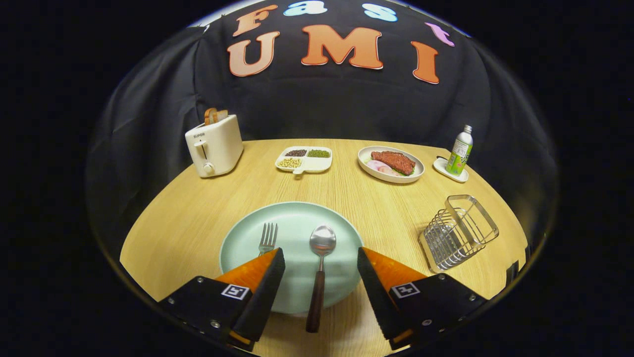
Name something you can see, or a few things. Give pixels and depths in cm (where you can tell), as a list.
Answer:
- fork (268, 238): 23.6 cm
- bottle (459, 151)
- pale green plate (296, 223): 26.6 cm
- spoon (321, 242): 22.2 cm
- cream toaster (215, 145): 35.3 cm
- wire cutlery holder (460, 232)

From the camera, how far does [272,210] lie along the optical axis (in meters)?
0.269

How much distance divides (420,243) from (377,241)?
3.18 inches

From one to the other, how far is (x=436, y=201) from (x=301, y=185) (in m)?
0.323

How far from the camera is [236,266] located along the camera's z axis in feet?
0.603

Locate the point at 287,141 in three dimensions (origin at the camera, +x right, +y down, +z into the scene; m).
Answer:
(-0.138, -0.205, 0.635)

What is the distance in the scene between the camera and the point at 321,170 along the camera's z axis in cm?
41.2

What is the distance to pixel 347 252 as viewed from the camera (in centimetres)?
21.4

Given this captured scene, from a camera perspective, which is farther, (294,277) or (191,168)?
(191,168)

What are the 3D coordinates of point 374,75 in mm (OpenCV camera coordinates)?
(225, -535, 510)

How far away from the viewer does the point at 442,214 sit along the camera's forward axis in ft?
0.583

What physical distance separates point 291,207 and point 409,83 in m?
0.759

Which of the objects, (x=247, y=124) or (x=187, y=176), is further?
(x=247, y=124)

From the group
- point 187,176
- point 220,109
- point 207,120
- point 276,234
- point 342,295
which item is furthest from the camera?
point 220,109

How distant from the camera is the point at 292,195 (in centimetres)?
34.2

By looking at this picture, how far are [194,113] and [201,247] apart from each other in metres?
0.875

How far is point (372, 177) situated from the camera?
397 mm

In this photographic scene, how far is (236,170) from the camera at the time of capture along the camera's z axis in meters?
0.438
